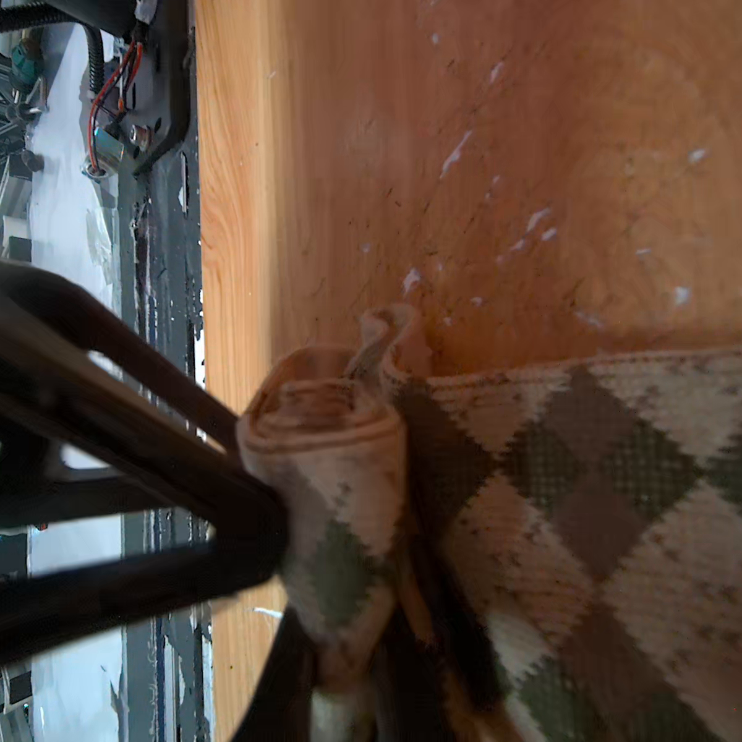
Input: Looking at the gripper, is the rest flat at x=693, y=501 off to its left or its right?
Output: right
